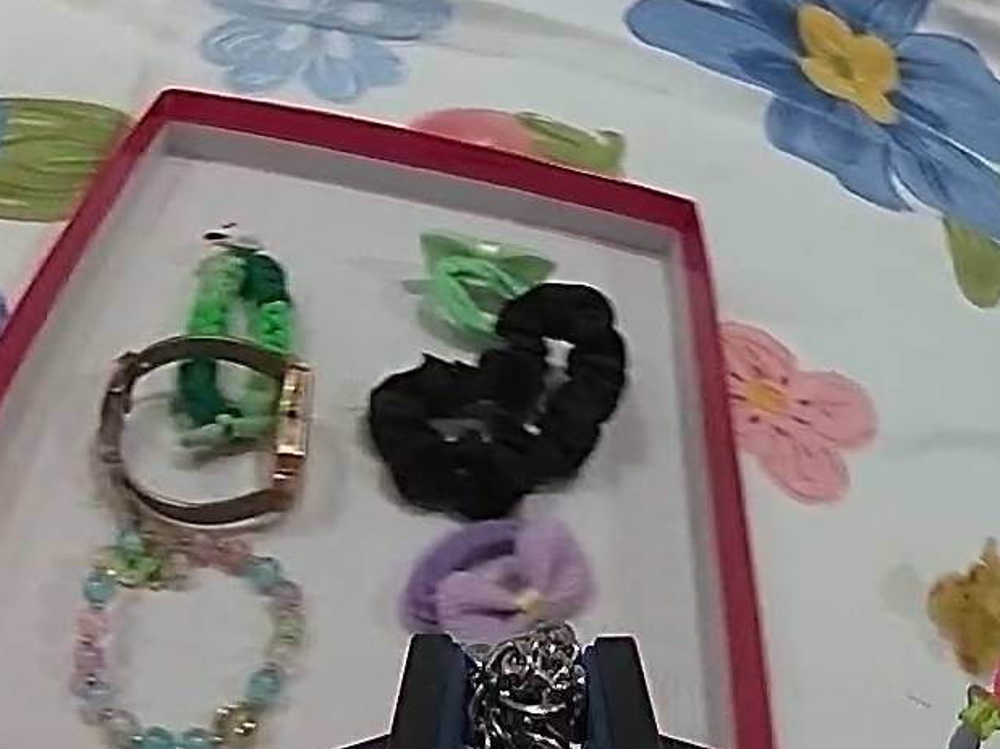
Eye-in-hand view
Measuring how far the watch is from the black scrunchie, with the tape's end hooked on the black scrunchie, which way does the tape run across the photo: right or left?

left

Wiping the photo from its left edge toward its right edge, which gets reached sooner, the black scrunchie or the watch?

the watch

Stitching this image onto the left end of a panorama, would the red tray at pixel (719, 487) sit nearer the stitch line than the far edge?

yes

